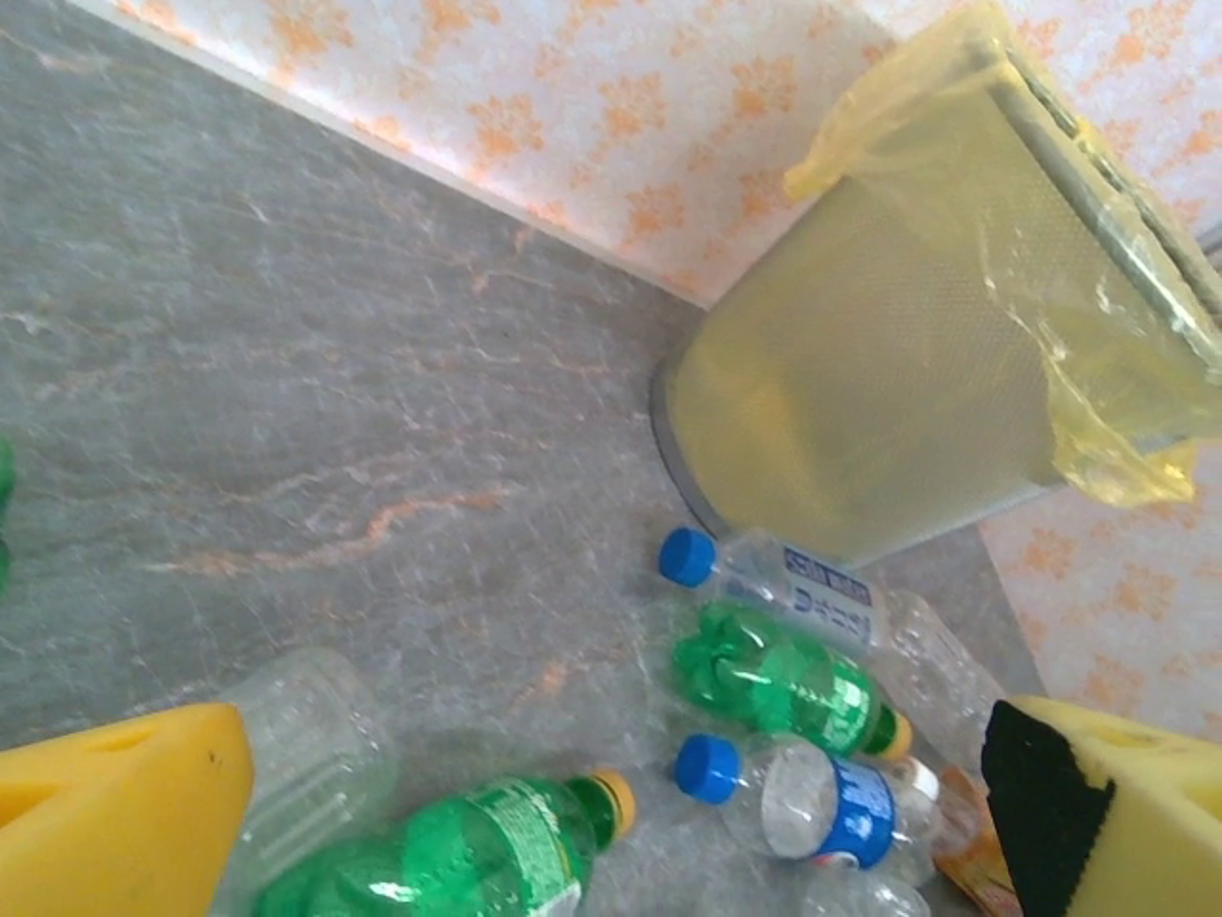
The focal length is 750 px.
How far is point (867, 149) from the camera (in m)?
0.39
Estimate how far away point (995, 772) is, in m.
0.09
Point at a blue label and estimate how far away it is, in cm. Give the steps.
Pixel: (860, 839)
Opposite edges: (850, 864), (866, 766)
Size in the image = sqrt((866 - 850)^2 + (864 - 766)^2) = 99 px
Real size ≈ 4.8 cm
Depth = focal length * real size / size in the image = 750 * 4.8 / 99 = 36.4 cm
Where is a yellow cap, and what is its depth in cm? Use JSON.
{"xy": [613, 782], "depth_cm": 33.2}
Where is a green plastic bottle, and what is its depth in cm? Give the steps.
Pixel: (760, 673)
Opposite edges: (777, 730), (817, 641)
Size in the image = sqrt((817 - 777)^2 + (730 - 641)^2) = 98 px
Real size ≈ 5.5 cm
Depth = focal length * real size / size in the image = 750 * 5.5 / 98 = 42.1 cm
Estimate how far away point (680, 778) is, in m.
0.37
